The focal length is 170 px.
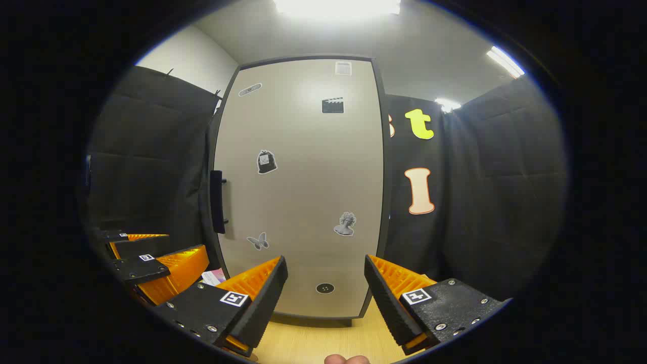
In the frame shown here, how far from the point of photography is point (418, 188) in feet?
2.702

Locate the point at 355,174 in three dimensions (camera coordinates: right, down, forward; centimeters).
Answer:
(5.5, -2.2, 27.7)

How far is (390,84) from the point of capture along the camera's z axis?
3.833 ft

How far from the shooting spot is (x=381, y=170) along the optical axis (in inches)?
10.57

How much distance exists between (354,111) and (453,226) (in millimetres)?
767

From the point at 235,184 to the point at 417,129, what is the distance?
3.275 ft

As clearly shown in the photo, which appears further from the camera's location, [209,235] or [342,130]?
[209,235]

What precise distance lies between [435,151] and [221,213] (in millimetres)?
1067

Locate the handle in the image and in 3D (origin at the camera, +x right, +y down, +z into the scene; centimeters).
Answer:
(217,201), at (-22.0, 3.6, 27.7)

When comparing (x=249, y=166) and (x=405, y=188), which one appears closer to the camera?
(x=249, y=166)

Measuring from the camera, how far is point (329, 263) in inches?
11.41

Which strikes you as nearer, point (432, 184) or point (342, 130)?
point (342, 130)

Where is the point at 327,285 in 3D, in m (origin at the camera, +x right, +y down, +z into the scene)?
(0.008, 0.248, 0.292)

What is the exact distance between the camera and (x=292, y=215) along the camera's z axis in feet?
0.969

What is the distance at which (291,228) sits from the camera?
0.973 ft

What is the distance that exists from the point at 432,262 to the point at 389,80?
5.686 feet

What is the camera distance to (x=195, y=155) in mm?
835

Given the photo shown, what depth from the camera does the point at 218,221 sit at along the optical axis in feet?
0.915
